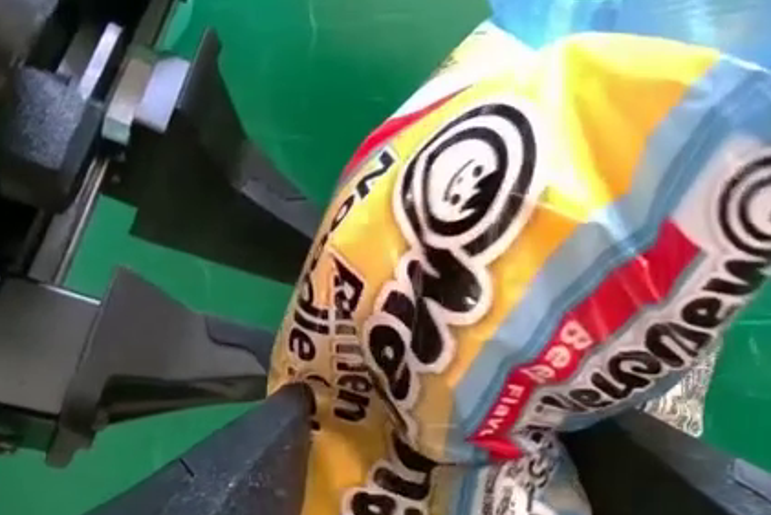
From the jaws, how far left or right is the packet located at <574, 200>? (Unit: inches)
right: 0.4 inches
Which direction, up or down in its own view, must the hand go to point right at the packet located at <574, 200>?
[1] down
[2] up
[2] up
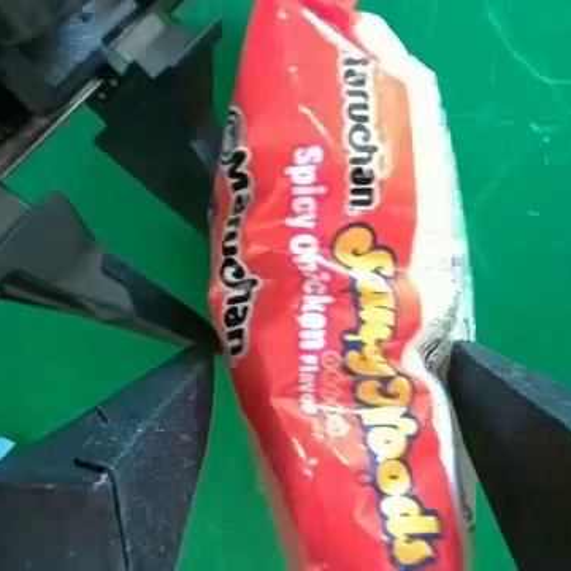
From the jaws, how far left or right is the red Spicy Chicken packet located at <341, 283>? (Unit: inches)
left: 0.1 inches
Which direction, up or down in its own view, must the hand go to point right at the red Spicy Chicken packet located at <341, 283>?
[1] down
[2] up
[2] up
